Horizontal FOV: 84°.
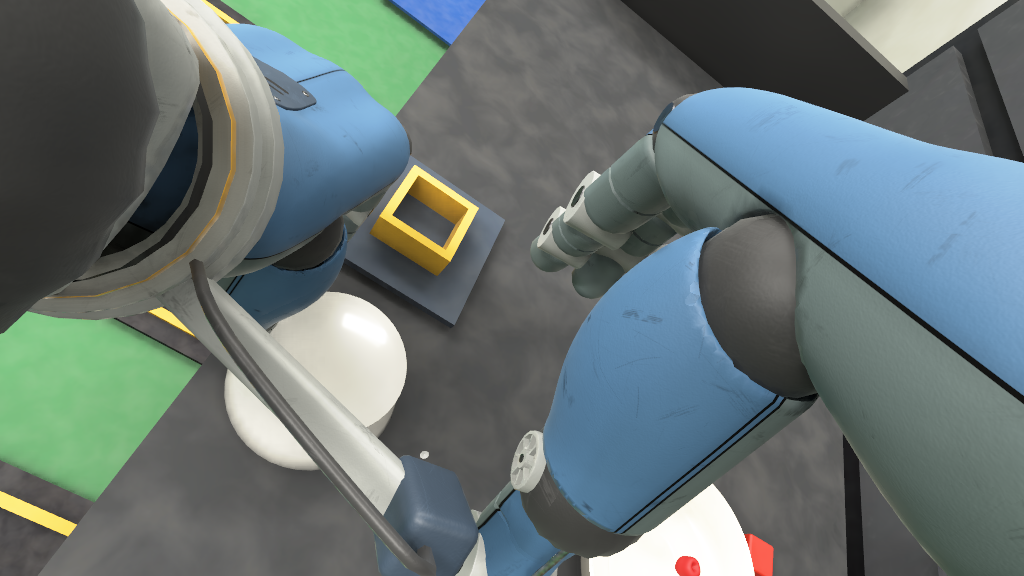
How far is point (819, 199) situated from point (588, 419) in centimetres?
6.7

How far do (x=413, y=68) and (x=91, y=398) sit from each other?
1.319m

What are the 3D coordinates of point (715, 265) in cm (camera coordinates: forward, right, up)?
(11.3, 4.1, 0.4)

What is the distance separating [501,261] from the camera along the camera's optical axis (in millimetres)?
575

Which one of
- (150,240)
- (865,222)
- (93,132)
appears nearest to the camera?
(93,132)

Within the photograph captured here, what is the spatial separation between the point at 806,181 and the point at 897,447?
0.052 m

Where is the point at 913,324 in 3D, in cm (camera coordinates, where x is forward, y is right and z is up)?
(7.7, 5.5, -0.5)

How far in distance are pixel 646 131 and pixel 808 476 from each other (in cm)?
49.3

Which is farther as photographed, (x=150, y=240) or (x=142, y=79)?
(x=150, y=240)

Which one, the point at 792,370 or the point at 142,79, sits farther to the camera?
the point at 792,370

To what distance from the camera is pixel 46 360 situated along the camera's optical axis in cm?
106.9

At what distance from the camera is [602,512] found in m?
0.137

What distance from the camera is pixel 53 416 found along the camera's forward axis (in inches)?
40.94

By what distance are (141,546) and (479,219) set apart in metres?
0.374

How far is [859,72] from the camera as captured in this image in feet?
2.943

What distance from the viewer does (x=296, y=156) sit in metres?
0.189

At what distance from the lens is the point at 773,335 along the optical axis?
0.104 m

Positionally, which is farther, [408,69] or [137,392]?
[408,69]

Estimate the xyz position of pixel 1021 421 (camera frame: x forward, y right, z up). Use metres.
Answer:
(0.064, 0.058, -0.015)

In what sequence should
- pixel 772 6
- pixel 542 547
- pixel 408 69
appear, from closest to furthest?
pixel 542 547 → pixel 772 6 → pixel 408 69

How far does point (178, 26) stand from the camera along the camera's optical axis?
0.116 metres

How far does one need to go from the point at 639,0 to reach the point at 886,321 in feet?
3.204

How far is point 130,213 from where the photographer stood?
0.124 m
